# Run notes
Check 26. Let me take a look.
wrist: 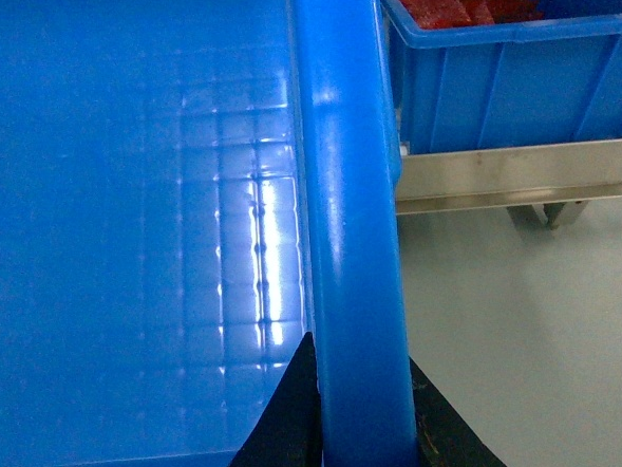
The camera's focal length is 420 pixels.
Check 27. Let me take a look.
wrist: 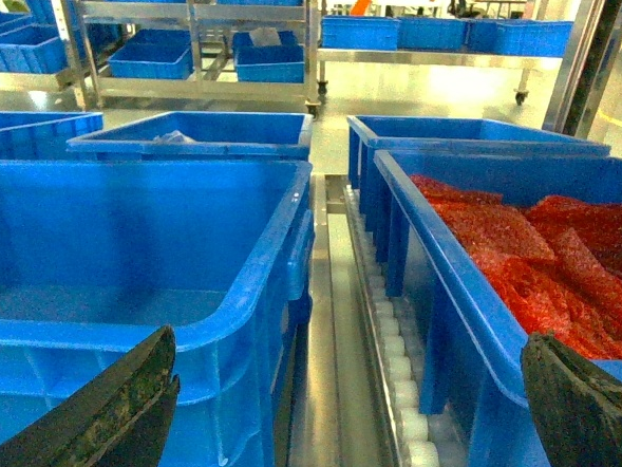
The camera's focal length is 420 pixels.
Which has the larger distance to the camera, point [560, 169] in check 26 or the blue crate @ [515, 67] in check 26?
I'd go with point [560, 169] in check 26.
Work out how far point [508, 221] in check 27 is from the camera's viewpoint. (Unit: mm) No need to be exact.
Estimated at 524 mm.
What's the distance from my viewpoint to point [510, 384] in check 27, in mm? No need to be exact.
Close to 168 mm.
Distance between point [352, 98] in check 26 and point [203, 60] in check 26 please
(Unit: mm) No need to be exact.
Best guess: 215 mm.
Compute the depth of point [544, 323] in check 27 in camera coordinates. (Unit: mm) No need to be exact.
That's 308 mm.
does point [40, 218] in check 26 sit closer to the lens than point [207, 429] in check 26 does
no
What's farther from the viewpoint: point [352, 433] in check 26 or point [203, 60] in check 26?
It would be point [203, 60] in check 26.
